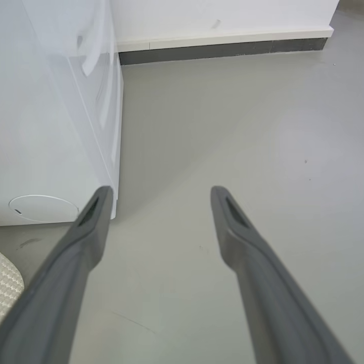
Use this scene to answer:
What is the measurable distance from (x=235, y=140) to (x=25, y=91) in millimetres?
499

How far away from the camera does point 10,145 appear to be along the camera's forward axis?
0.277 m

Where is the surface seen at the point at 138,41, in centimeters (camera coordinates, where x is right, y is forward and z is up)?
(-13.9, 77.3, 44.8)

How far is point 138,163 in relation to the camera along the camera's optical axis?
1.941ft

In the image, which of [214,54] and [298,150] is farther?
[214,54]

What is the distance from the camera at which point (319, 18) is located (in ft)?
2.524

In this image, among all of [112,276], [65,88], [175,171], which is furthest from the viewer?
[175,171]

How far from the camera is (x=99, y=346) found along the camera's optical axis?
38.3cm

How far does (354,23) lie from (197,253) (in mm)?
1092

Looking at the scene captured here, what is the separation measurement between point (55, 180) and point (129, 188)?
0.216 metres

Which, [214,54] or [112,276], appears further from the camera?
[214,54]

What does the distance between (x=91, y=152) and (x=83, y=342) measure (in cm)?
30.7

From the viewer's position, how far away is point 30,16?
17.6cm

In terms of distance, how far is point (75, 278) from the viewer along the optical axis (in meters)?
0.069

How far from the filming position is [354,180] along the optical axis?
573 millimetres

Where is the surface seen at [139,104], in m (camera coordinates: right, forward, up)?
(-0.124, 0.714, 0.227)

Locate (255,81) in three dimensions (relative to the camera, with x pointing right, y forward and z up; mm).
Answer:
(220, 767, 304)

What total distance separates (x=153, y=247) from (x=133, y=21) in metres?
0.667

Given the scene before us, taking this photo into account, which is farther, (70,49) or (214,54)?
(214,54)

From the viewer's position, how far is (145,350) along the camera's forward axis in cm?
38.4

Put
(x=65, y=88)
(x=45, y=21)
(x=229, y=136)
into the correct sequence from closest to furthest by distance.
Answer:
(x=45, y=21), (x=65, y=88), (x=229, y=136)

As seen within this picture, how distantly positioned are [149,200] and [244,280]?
463mm

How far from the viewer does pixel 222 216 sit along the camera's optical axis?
9.7 cm
